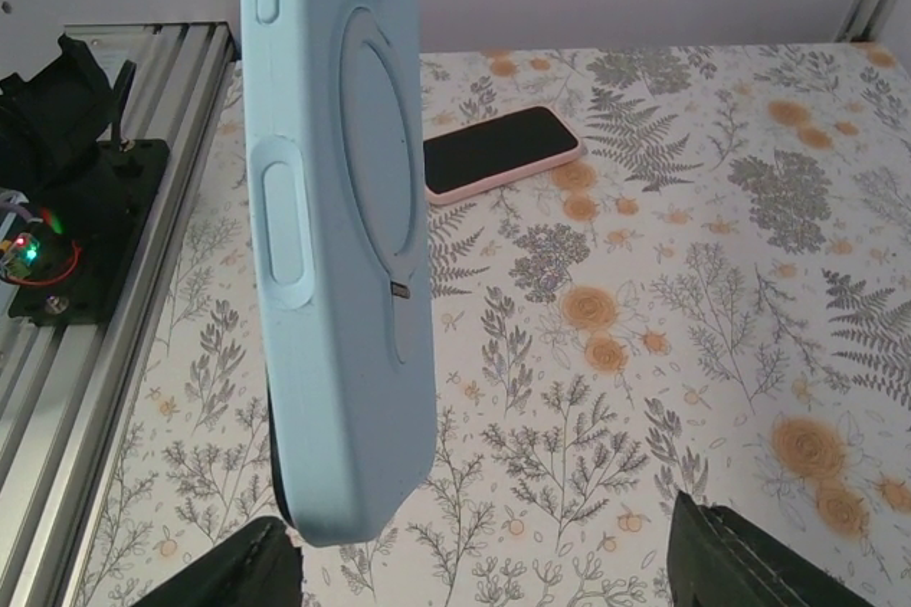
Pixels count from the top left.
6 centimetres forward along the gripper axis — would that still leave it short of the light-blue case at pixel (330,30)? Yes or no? No
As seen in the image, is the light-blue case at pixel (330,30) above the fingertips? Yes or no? Yes.
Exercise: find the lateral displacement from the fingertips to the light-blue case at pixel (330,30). Should be 29 millimetres to the left.
